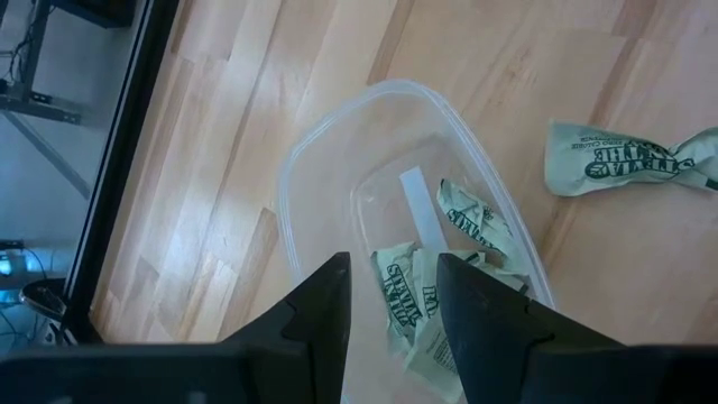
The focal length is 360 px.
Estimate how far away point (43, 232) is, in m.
2.447
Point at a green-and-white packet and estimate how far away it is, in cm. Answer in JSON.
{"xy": [467, 211], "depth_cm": 14.5}
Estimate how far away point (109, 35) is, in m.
2.121
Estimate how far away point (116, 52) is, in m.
2.061
